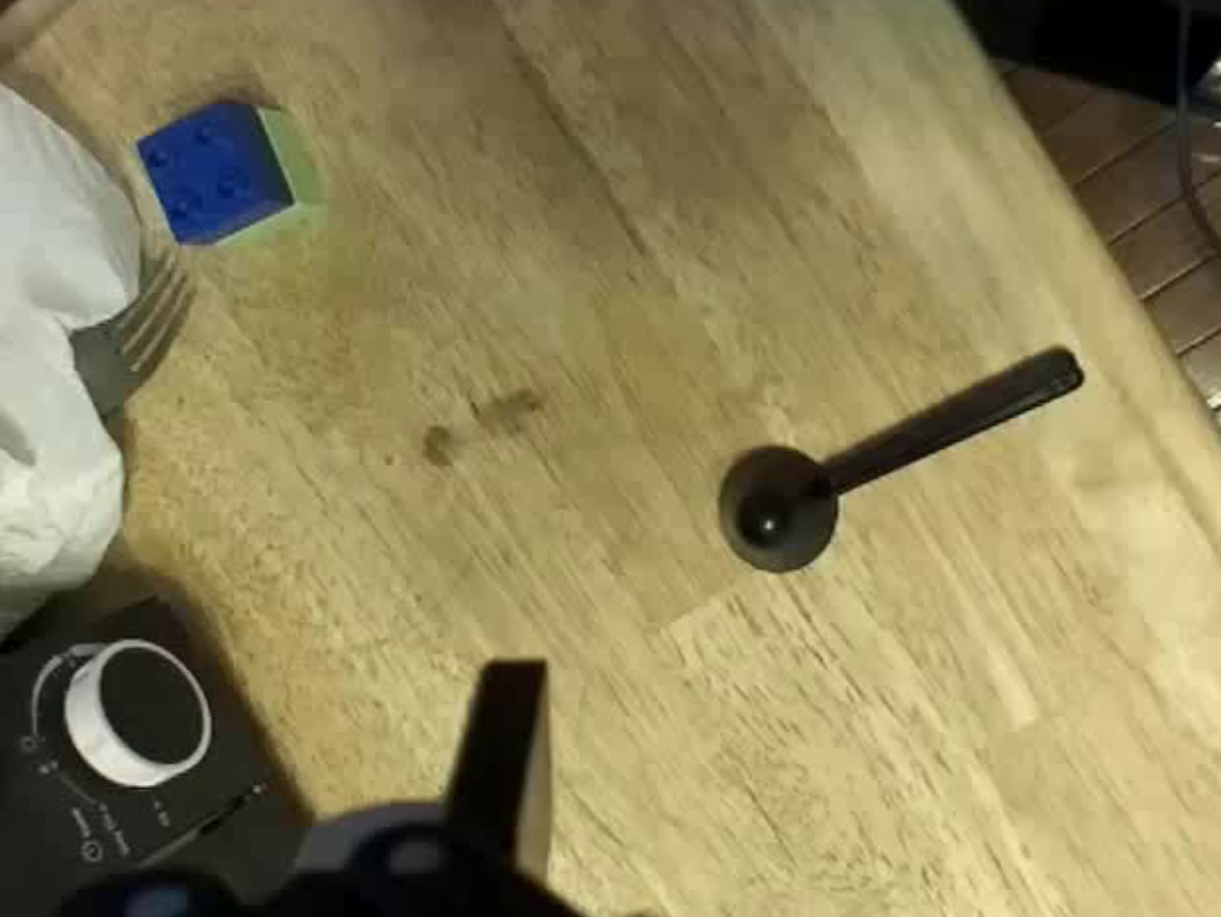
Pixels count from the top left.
Let me know whether the blue-green block exceeds 2 cm in width.
Options: Yes | No

Yes

I need the actual distance from the blue-green block at (216, 177) to the black spoon at (778, 511), not the on-screen one.
Options: 38 cm | 27 cm | 19 cm

19 cm

